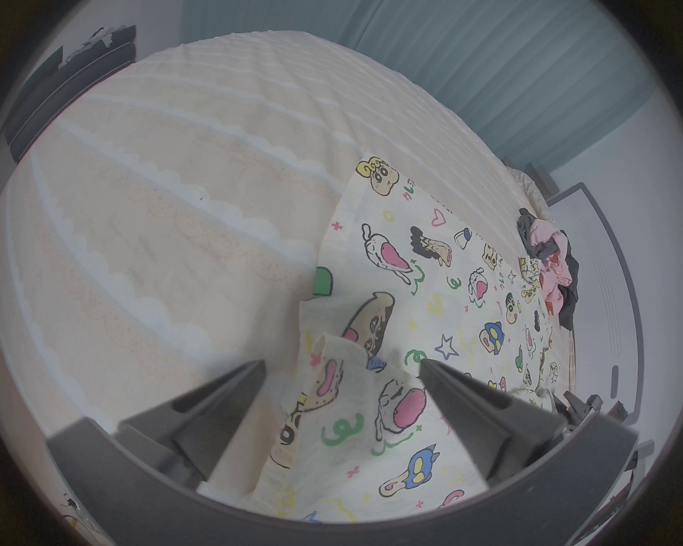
> Is it point (286, 402) or point (421, 328) that's farther from the camera?
point (421, 328)
> What distance separates point (408, 186) from the camera? Report lengths in cm.
19.1 centimetres
> What's the range from the camera to point (324, 254)? Report lengths in cm.
12.2 centimetres
> point (312, 306) further than 6.3 centimetres from cam
Yes or no?
yes
> Which is further off, point (492, 182) or point (396, 142)?
point (492, 182)
> Report the point-to-point distance between point (312, 306) and point (421, 328). Report lengths in cm.
8.7 centimetres
> How far do you reckon point (286, 402) is from point (324, 254)? Report lengths in cm.
9.1 centimetres
